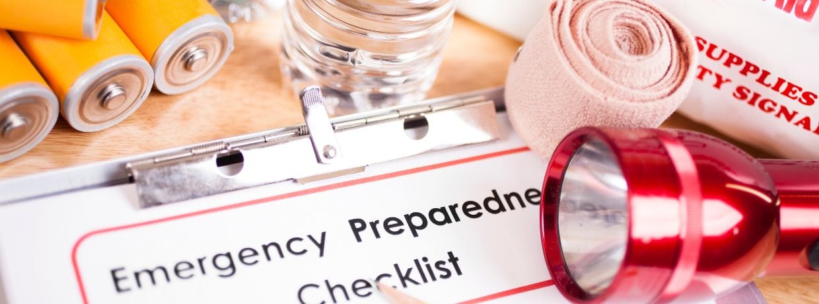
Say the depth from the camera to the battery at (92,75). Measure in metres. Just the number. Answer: 0.294
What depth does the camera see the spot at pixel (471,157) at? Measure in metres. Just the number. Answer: 0.341
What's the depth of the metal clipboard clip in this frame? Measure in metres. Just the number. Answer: 0.321
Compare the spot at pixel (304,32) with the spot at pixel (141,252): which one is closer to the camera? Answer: spot at pixel (141,252)
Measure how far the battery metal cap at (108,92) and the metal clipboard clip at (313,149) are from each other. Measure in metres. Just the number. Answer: 0.068
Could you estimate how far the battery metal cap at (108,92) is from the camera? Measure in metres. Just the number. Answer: 0.306
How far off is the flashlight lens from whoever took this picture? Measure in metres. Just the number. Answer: 0.307
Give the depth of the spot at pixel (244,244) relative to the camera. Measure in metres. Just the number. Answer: 0.303
